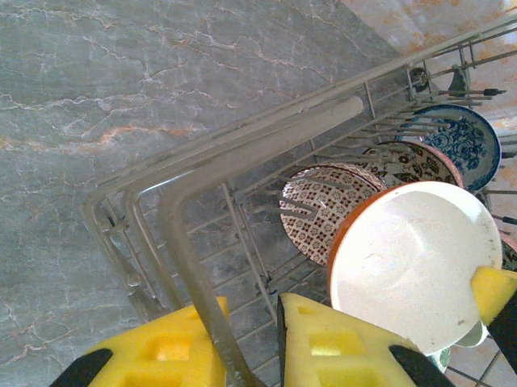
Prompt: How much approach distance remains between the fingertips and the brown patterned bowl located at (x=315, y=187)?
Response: It's 194mm.

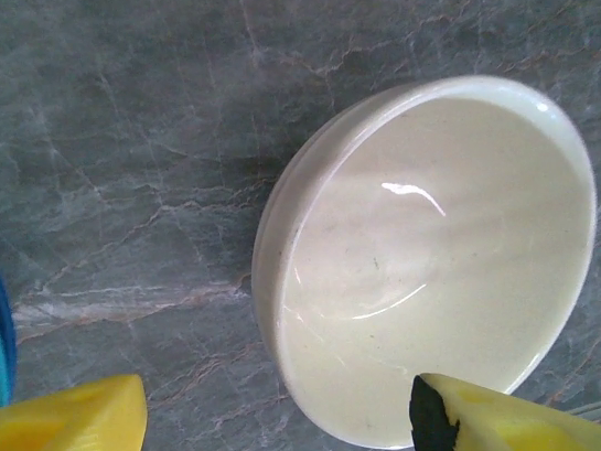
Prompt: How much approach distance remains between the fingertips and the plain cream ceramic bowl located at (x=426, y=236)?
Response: It's 93mm.

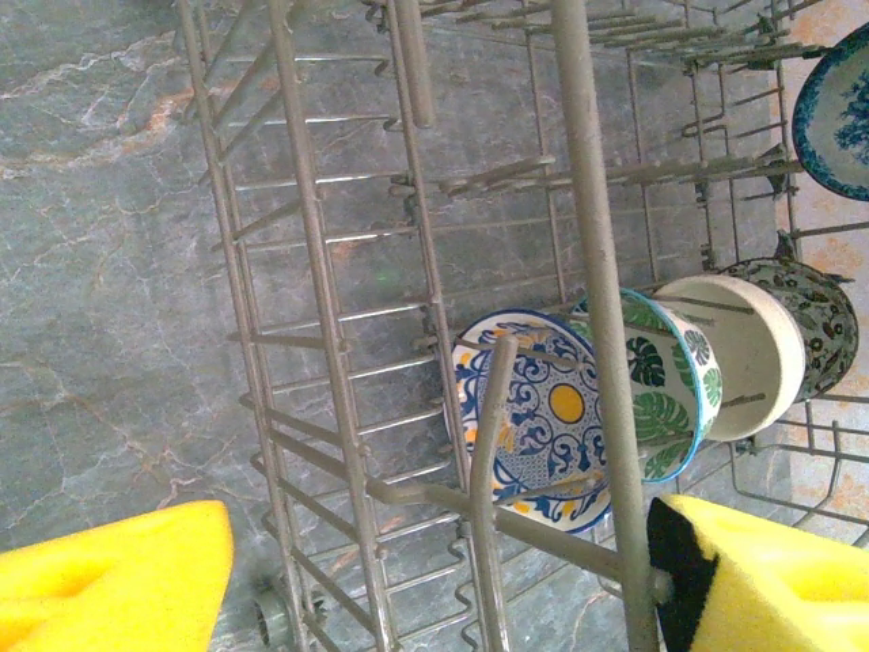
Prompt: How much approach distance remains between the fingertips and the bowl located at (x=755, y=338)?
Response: It's 235mm.

